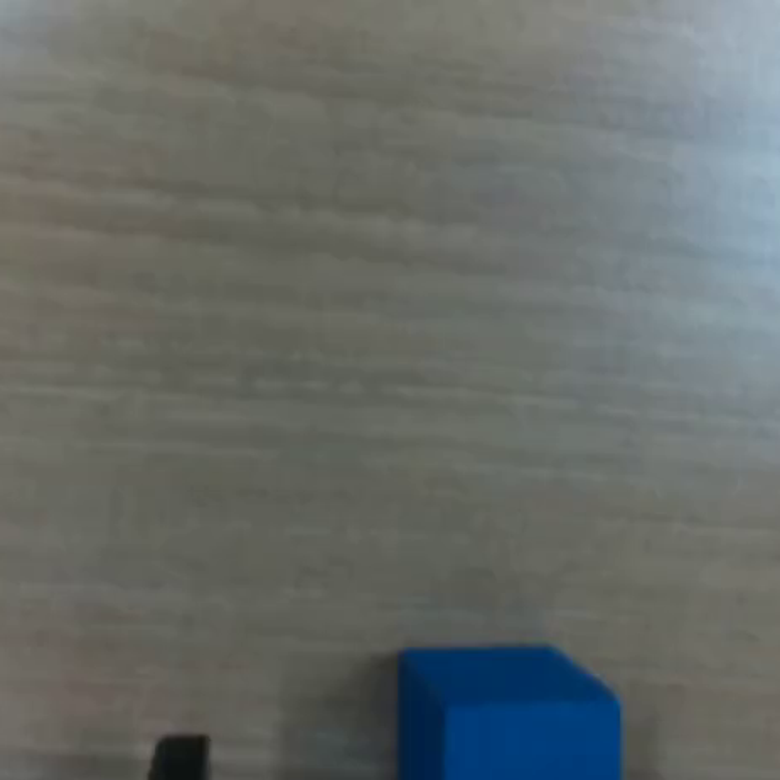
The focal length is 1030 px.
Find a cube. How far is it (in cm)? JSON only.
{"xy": [504, 728], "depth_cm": 14.0}
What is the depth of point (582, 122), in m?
0.160
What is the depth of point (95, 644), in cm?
15.8
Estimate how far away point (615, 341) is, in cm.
16.4
